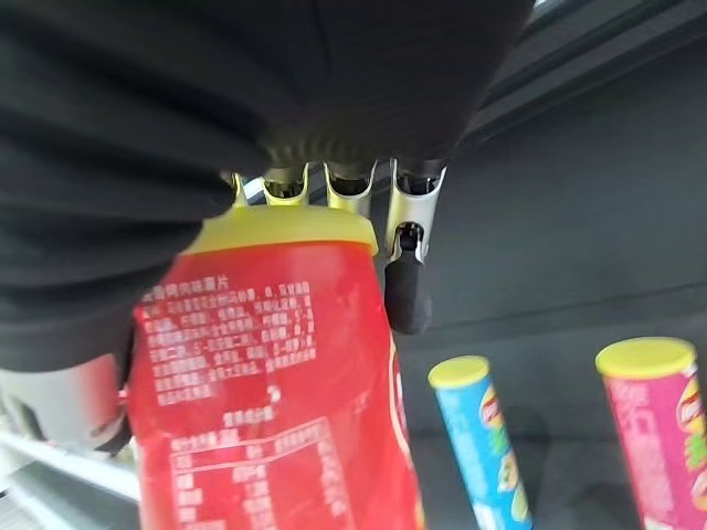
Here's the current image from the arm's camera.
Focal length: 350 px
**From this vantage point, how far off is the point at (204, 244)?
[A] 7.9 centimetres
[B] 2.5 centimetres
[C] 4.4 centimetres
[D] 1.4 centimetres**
[A] 7.9 centimetres

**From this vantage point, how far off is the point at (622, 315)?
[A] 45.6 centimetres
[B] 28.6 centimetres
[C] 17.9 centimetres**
[A] 45.6 centimetres

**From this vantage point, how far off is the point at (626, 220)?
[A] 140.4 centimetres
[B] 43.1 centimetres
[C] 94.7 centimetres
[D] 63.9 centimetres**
[B] 43.1 centimetres

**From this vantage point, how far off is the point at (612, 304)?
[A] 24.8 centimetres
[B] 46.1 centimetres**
[B] 46.1 centimetres

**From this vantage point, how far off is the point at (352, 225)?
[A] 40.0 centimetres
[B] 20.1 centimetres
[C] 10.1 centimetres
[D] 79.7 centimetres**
[C] 10.1 centimetres

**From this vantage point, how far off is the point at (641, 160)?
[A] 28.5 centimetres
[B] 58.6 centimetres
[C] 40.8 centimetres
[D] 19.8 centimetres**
[C] 40.8 centimetres

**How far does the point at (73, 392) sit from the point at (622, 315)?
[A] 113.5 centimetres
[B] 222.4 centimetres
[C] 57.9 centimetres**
[C] 57.9 centimetres

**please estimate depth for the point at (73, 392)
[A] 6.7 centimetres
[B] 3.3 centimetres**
[A] 6.7 centimetres

